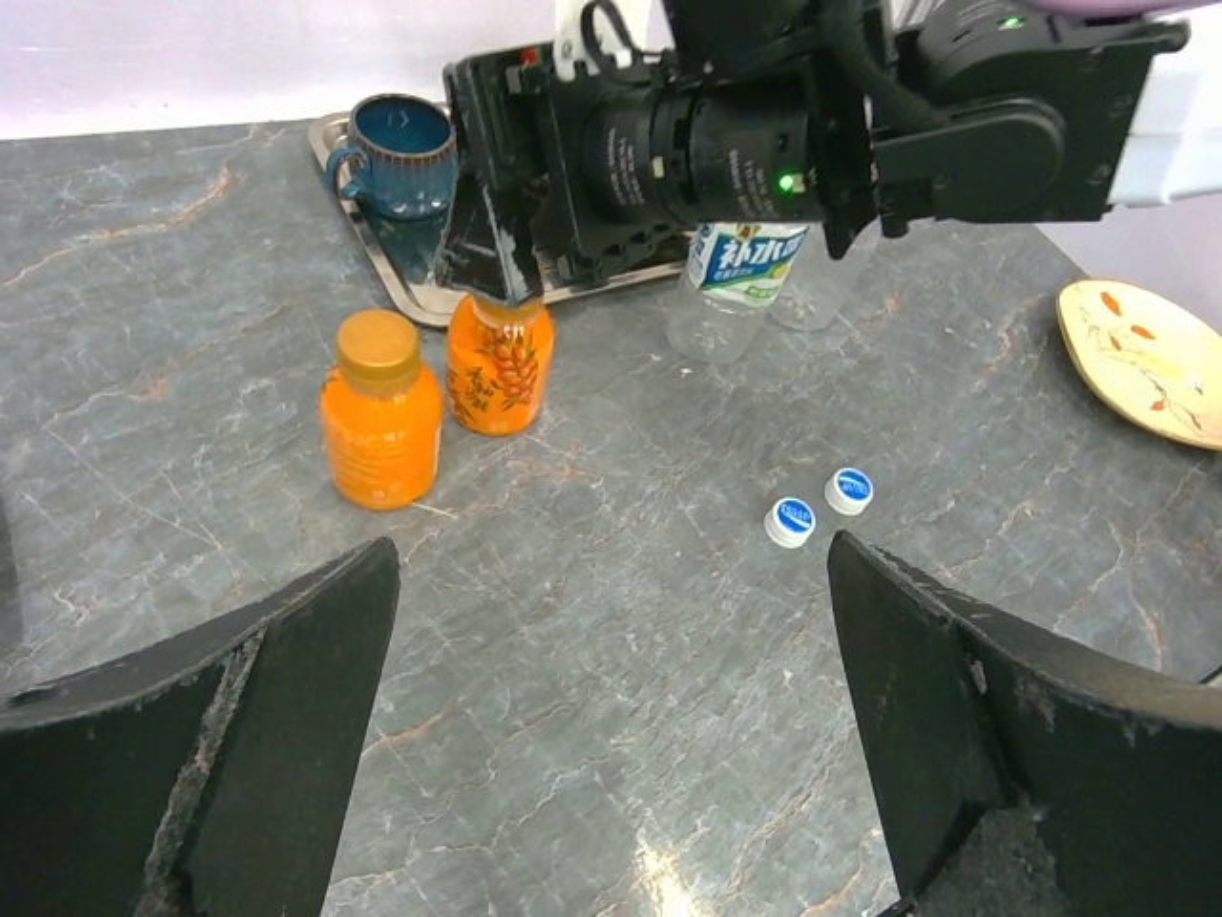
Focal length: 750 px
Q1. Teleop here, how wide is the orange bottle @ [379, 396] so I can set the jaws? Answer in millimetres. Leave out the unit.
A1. 61

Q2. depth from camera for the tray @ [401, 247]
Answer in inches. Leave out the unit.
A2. 22.3

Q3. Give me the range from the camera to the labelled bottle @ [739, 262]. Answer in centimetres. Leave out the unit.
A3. 48.7

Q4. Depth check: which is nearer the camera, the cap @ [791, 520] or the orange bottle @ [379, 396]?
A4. orange bottle

